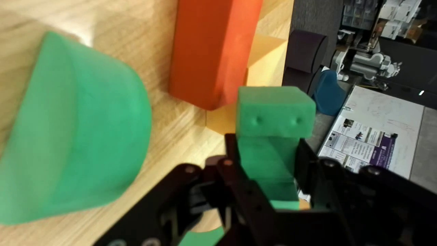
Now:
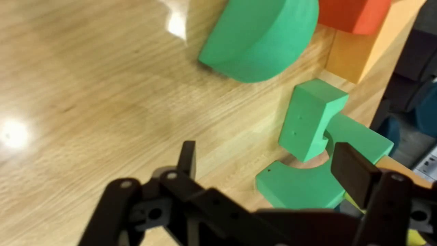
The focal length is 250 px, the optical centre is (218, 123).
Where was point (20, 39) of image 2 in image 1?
out of view
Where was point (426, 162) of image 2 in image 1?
[329, 138]
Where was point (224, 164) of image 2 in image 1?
out of view
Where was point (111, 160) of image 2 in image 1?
out of view
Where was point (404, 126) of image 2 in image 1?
hidden
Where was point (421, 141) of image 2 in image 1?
[323, 121]
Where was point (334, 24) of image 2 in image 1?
[192, 99]
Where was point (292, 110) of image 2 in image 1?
hidden
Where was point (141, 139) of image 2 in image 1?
out of view
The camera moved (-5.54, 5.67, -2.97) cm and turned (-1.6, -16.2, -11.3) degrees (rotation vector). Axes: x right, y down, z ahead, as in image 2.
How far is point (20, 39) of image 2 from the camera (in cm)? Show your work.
In image 1: out of view, so can't triangulate
Depth ≈ 10.6 cm
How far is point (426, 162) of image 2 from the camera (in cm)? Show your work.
In image 1: (329, 138)
Lens distortion: small
With the camera's turn undone = (329, 138) rotated by (1.6, 16.2, 11.3) degrees = (422, 167)
Parallax in y = 167 - 162 = 5 px, too small to triangulate
Depth ≈ 338.1 cm
